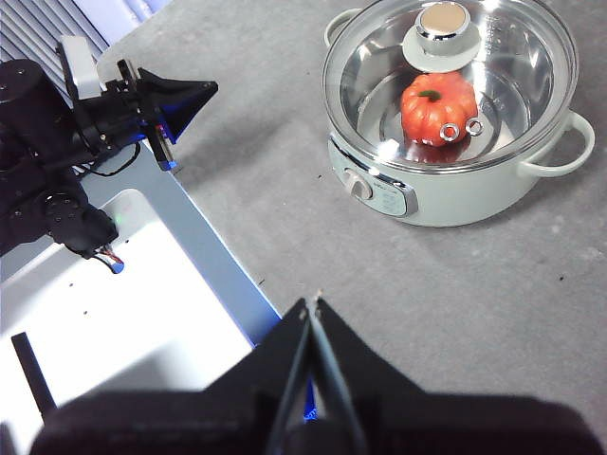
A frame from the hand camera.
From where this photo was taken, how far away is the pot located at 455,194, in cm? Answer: 40.5 centimeters
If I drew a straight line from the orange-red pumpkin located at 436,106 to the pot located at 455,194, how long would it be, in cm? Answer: 9.9 centimeters
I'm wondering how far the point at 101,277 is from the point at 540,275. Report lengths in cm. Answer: 53.3 centimeters
